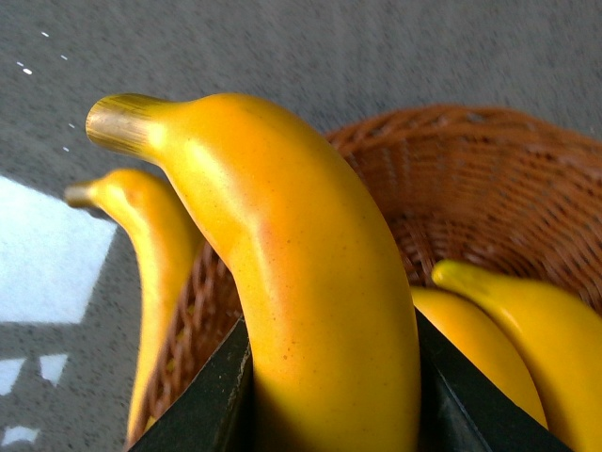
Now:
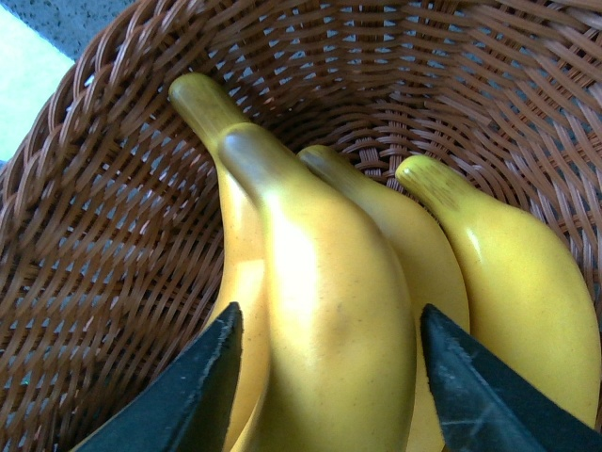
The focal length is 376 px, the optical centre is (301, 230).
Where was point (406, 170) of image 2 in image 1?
[439, 274]
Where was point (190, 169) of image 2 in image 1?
hidden
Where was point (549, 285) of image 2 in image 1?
[582, 337]
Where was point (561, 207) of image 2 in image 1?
[567, 264]
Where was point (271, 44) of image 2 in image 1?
hidden
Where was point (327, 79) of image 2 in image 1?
hidden
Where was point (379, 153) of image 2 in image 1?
[411, 259]
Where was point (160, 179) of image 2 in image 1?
hidden
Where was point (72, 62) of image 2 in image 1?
hidden
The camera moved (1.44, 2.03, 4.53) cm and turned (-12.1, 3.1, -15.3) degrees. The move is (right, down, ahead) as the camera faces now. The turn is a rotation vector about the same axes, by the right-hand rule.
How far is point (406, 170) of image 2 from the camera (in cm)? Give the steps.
In image 1: (439, 274)
Lens distortion: small
With the camera's turn undone = (439, 274) rotated by (12.1, -3.1, 15.3) degrees = (410, 226)
Shift in y = 226 - 170 = 56 px
Pixels from centre = 226 - 230 = -4 px
Depth = (focal length × move down - pixels from centre × move ahead) / shift = (376 × 2.03 - (-4) × 4.53) / 56 = (763.28 - (-18.12)) / 56 = 781.4 / 56 = 14.0 cm
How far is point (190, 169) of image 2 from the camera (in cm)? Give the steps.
In image 1: hidden, so can't triangulate
Depth by eye ≈ 15.6 cm
